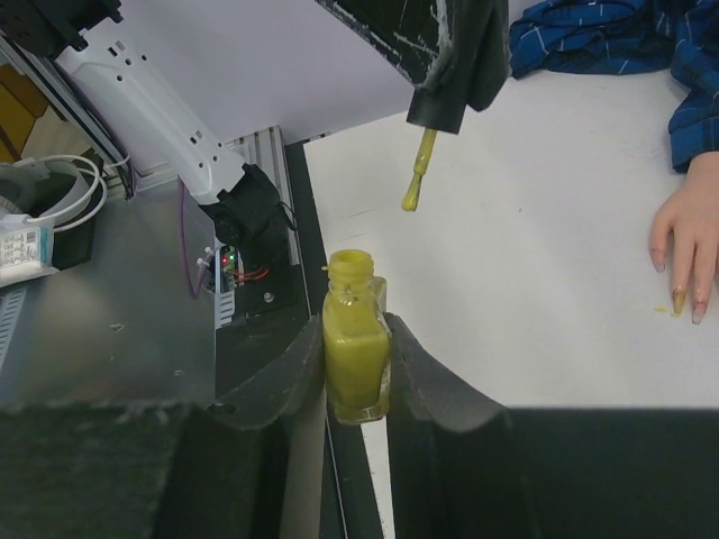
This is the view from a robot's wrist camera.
Moving the small bottle near (357, 337) over to the blue plaid sleeve near (694, 64) requires a horizontal shift in the frame to the right.
The vertical direction in the picture that takes the blue plaid sleeve near (694, 64) to the small bottle near (357, 337) is down.
the depth move for the blue plaid sleeve near (694, 64) to reach the small bottle near (357, 337), relative to the camera, is closer
